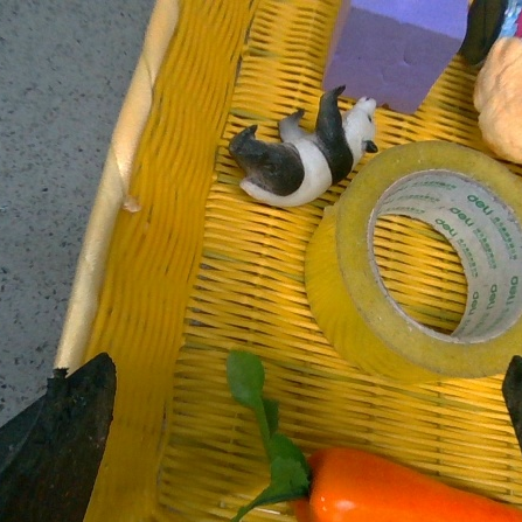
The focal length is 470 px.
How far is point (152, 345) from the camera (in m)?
0.193
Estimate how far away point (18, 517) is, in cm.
6.8
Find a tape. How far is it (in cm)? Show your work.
Position in the image: (445, 186)
Endpoints: (424, 141), (441, 379)
Size in the image = sqrt((441 - 424)^2 + (379 - 141)^2) = 239 px
Actual size ≈ 10.8 cm
Distance = focal length * actual size / size in the image = 470 * 10.8 / 239 = 21.2 cm
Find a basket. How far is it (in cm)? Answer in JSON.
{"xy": [190, 268], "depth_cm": 22.5}
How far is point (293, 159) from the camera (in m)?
0.215
